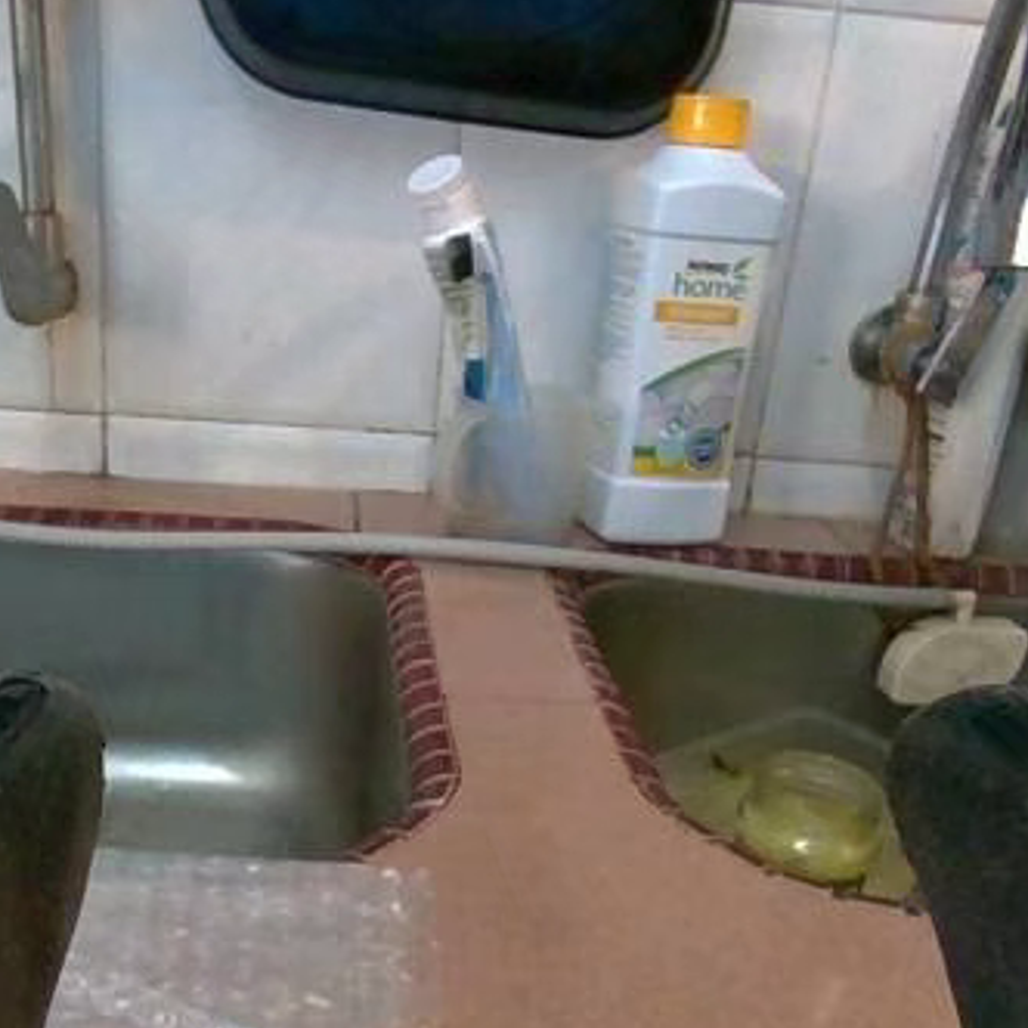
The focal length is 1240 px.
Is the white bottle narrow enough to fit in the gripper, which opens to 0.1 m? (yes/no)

Yes.

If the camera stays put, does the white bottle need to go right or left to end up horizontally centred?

Left.

